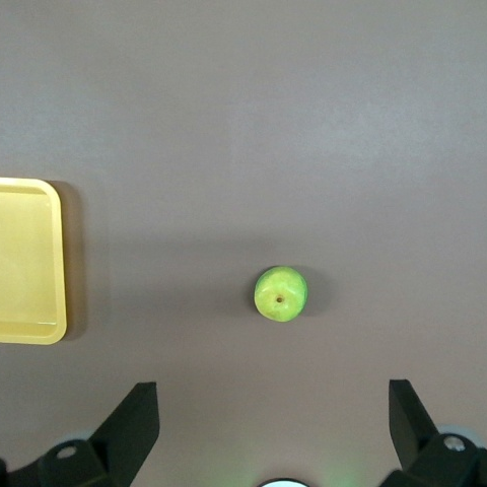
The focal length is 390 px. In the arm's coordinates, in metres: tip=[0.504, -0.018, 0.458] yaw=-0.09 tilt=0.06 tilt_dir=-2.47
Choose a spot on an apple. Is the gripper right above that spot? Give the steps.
Apple: at (280, 294)
Spot straight below the gripper: (301, 237)
Error right in the picture ~ -0.029 m
Error up in the picture ~ -0.073 m
Picture right, in the arm's axes = (cos(yaw), sin(yaw)) = (cos(-0.09), sin(-0.09)) = (0.996, -0.090)
Picture up, in the arm's axes = (-sin(yaw), cos(yaw)) = (0.090, 0.996)
Move = error right * picture right + error up * picture up = -0.029 * (0.996, -0.090) + (-0.073) * (0.090, 0.996) = (-0.035, -0.070) m
New position = tip + move = (0.504, -0.018) + (-0.035, -0.070) = (0.469, -0.088) m
Distance to move = sqrt((-0.035)**2 + (-0.070)**2) = 0.078 m
Lined up (within 0.02 m)? 0.078 >= 0.02, so no
